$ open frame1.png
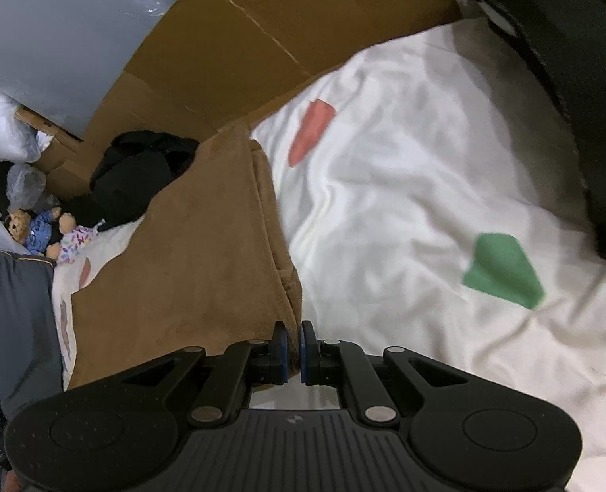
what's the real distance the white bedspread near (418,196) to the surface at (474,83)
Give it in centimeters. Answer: 11.8 centimetres
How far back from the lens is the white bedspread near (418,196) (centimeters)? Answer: 19.3 centimetres
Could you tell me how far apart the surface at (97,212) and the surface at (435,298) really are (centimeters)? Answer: 82.1 centimetres
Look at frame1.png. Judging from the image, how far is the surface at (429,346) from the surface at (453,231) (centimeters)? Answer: 7.3 centimetres
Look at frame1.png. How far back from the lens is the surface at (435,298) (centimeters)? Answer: 16.4 centimetres
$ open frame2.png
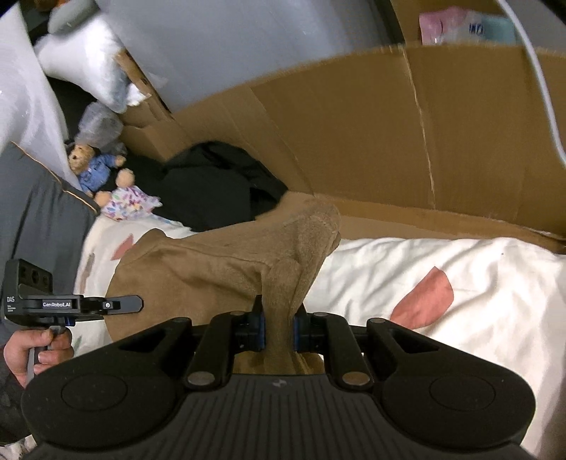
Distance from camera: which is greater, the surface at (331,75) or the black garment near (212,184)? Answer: the black garment near (212,184)
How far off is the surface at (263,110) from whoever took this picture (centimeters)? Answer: 35.8 centimetres
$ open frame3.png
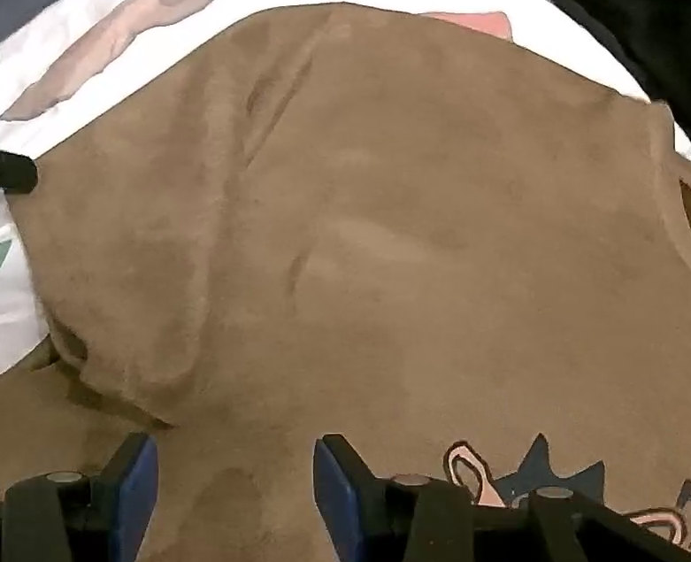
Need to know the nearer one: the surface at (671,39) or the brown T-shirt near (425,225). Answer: the brown T-shirt near (425,225)
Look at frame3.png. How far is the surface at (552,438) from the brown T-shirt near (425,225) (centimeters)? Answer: 10.6 centimetres
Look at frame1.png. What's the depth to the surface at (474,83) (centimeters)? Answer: 18.5 centimetres
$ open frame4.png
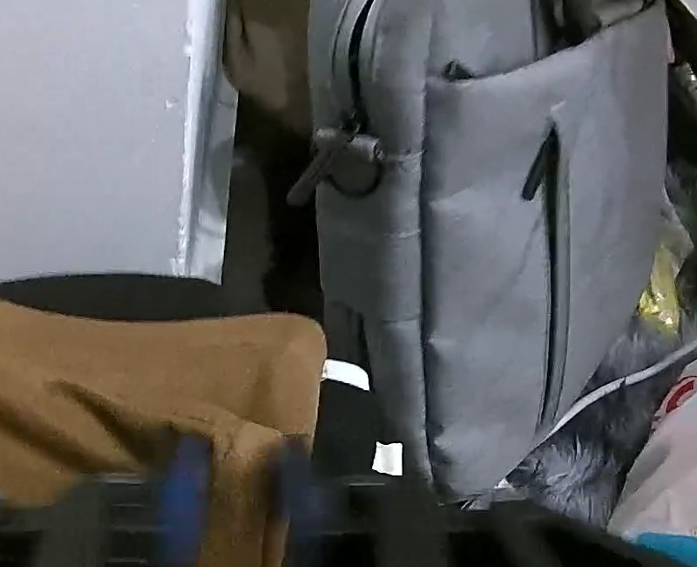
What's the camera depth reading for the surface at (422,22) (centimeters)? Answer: 21.2 centimetres
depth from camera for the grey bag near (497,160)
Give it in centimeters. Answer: 25.2 centimetres
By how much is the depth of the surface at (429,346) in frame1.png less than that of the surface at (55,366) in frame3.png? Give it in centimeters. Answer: 9.3 centimetres
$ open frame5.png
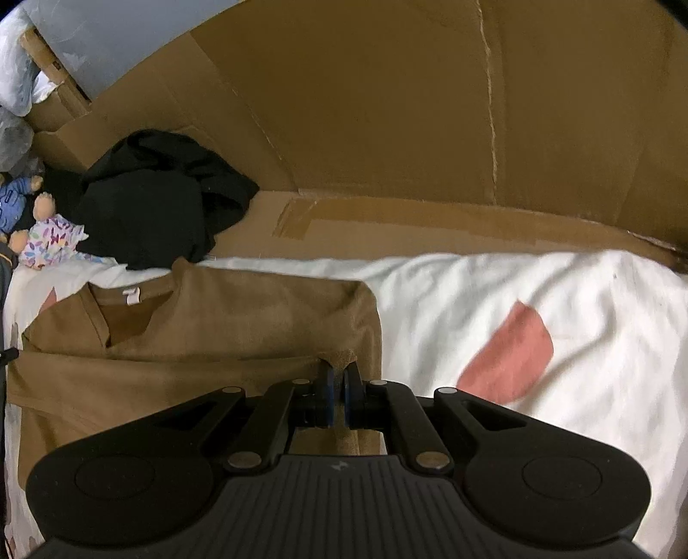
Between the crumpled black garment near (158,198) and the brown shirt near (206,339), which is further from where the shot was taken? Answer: the crumpled black garment
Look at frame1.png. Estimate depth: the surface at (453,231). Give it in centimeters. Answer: 17.0 centimetres
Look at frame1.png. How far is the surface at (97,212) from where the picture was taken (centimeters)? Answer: 66.3 centimetres
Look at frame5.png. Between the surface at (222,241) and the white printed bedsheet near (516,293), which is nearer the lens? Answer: the white printed bedsheet near (516,293)
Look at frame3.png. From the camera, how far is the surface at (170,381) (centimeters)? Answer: 24.4 centimetres
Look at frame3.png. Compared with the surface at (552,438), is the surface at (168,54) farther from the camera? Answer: yep
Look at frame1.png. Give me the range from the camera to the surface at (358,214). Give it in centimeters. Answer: 22.2 centimetres
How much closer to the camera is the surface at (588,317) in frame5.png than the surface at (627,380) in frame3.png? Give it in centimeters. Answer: 9.5 centimetres
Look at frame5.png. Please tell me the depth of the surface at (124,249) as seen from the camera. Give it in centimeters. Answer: 34.0 centimetres
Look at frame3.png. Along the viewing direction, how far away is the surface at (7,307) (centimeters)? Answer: 27.2 centimetres
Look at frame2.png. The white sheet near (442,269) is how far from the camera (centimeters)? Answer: 23.0 centimetres
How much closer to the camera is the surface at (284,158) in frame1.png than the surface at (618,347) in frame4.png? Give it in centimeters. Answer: 16.6 centimetres
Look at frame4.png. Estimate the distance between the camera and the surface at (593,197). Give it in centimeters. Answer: 31.5 centimetres
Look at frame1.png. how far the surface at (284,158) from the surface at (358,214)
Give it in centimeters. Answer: 12.2 centimetres
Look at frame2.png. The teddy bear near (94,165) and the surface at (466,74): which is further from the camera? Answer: the teddy bear near (94,165)
